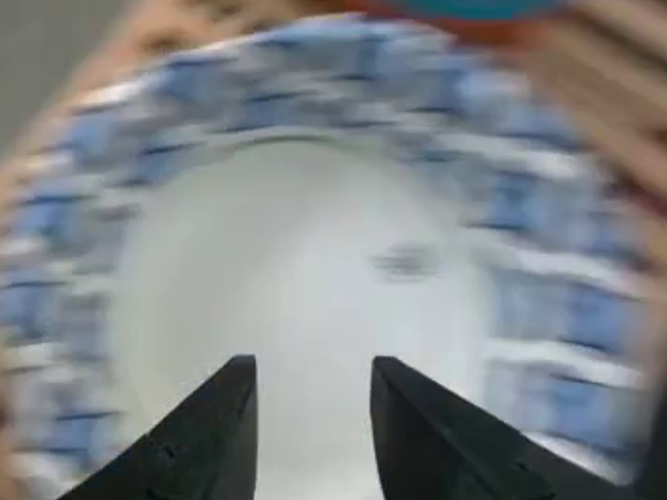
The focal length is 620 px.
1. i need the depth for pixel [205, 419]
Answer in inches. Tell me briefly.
Estimated at 3.0 inches.
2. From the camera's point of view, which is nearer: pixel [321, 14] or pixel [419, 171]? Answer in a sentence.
Pixel [419, 171] is nearer the lens.
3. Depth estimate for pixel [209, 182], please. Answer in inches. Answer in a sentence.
The camera is 8.6 inches from pixel [209, 182].
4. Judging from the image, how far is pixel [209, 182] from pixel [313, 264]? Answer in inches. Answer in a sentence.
I get 1.9 inches.
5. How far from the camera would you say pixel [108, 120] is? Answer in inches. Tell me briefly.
Estimated at 7.9 inches.
